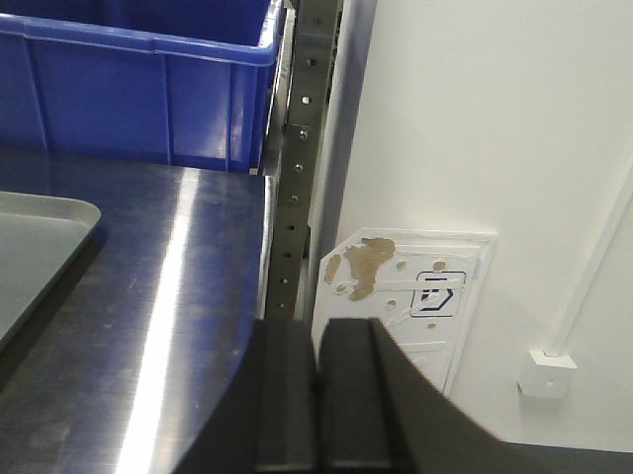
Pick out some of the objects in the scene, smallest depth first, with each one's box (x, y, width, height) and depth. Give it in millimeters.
gray metal tray: [0, 192, 101, 158]; 400 mm
blue plastic bin: [0, 0, 282, 172]; 525 mm
white electrical box: [313, 229, 184, 164]; 905 mm
white electrical box: [518, 350, 60, 49]; 1018 mm

